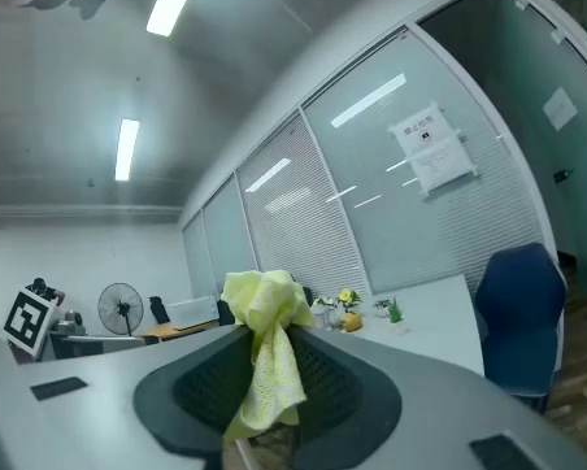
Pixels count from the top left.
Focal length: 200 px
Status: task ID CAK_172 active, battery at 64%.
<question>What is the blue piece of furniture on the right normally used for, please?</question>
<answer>Sitting on</answer>
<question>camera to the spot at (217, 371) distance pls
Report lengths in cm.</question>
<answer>7.1 centimetres</answer>
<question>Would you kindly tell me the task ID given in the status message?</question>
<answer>The task ID is CAK_172.</answer>
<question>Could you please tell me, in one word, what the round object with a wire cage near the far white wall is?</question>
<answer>Fan</answer>
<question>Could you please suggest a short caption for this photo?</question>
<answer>Robot gripper in an office</answer>
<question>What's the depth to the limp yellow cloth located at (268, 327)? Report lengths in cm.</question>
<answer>10.4 centimetres</answer>
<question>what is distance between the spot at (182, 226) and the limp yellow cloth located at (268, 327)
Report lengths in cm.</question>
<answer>426.6 centimetres</answer>
